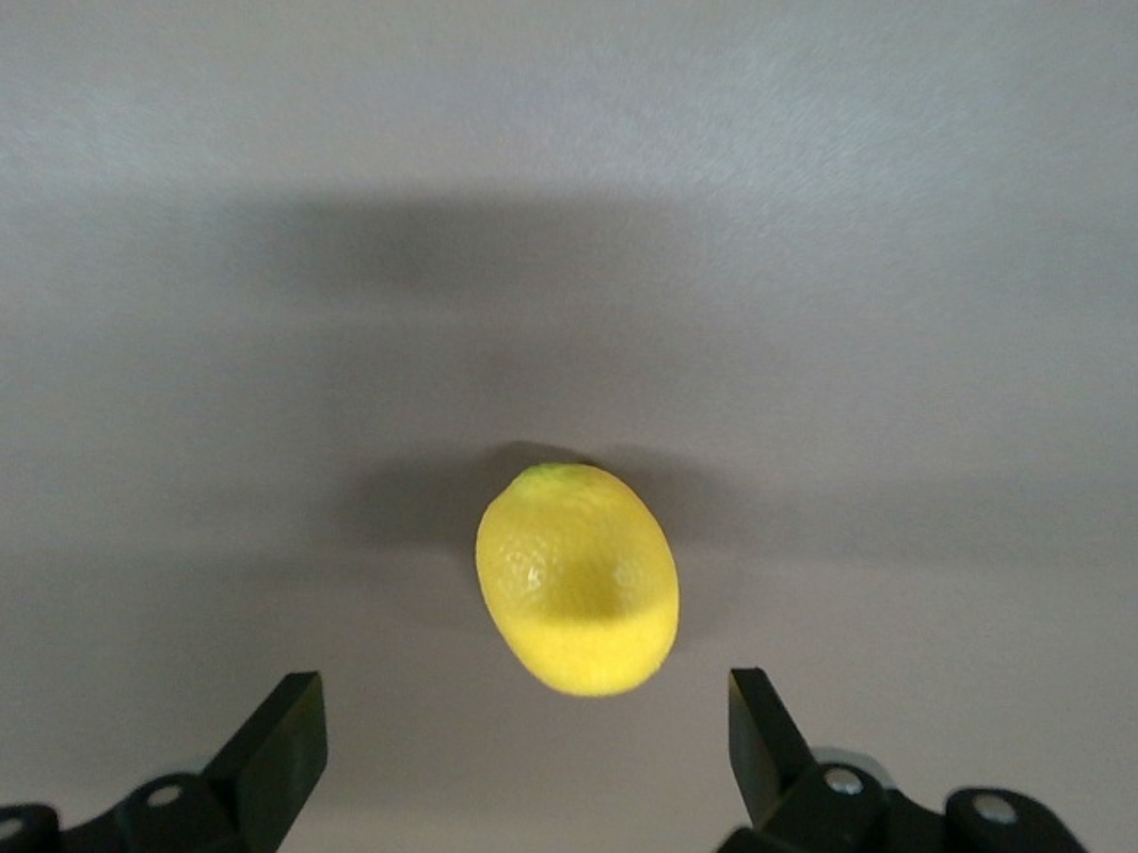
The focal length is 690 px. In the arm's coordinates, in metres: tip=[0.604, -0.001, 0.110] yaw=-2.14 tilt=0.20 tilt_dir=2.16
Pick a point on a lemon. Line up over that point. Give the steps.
Lemon: pixel (578, 603)
Spot straight below the gripper: (552, 559)
Gap right in the image ≈ 0.009 m
Gap up in the image ≈ -0.013 m
Image right, in the arm's axes = (cos(yaw), sin(yaw)) = (cos(-2.14), sin(-2.14)) = (-0.539, -0.842)
Image up, in the arm's axes = (-sin(yaw), cos(yaw)) = (0.842, -0.539)
Move = gap right * image right + gap up * image up = 0.009 * (-0.539, -0.842) + (-0.013) * (0.842, -0.539) = (-0.016, -0.001) m
Target = tip + move = (0.604, -0.001) + (-0.016, -0.001) = (0.588, -0.002) m
Length of the move = sqrt((-0.016)^2 + (-0.001)^2) = 0.016 m
Lined up before the move (within 0.02 m)? 0.016 < 0.02, so yes
